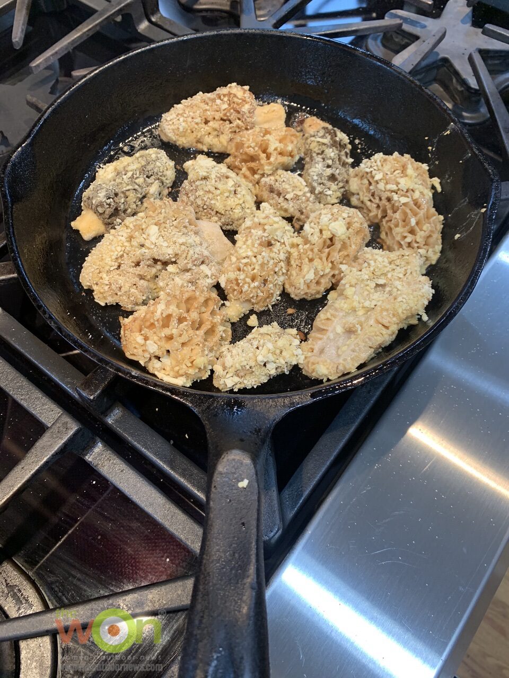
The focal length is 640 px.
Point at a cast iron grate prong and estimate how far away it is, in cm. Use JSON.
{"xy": [353, 28], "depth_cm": 48.1}
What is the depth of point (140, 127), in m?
0.488
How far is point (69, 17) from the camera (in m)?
0.551
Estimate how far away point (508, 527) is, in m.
0.329
